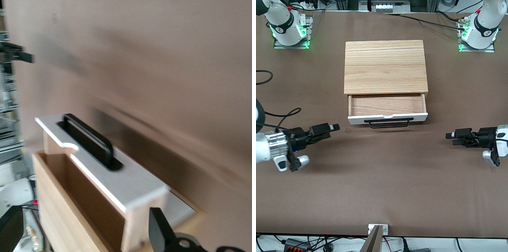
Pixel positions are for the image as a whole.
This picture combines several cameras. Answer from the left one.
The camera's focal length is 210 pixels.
Can you tell me the distance from the gripper's fingers to the drawer @ <106, 177>, in centimetres? Leave out the unit.
13.4
